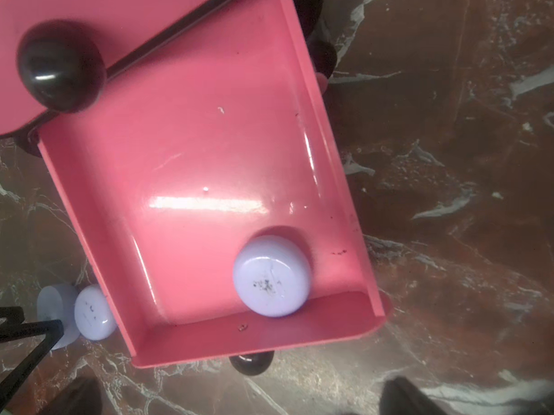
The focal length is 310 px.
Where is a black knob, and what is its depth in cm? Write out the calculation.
Position in the image: (62, 69)
Opposite edges: (28, 90), (94, 43)
Size in the image = √((94 − 28)² + (90 − 43)²) = 81 px
True size ≈ 2.9 cm
Distance = focal length × true size ÷ size in the image = 310 × 2.9 ÷ 81 = 11.1 cm
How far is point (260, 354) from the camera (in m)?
0.194
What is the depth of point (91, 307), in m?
0.289
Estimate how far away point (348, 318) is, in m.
0.168
